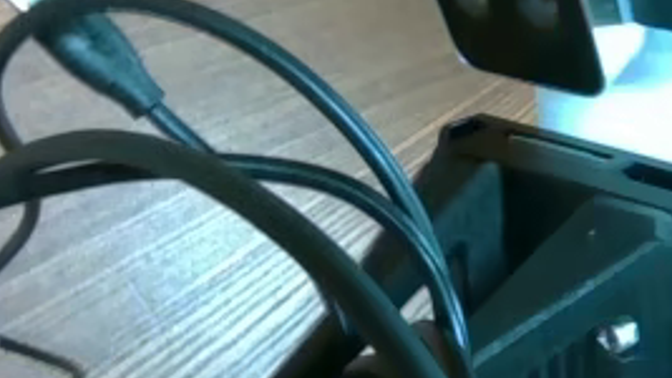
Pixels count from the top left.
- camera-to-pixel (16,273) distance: 32.3 centimetres
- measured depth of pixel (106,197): 35.7 centimetres
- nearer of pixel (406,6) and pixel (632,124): pixel (632,124)
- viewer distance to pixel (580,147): 17.5 centimetres
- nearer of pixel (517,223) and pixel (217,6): pixel (517,223)
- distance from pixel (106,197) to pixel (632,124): 24.4 centimetres
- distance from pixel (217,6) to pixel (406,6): 14.8 centimetres
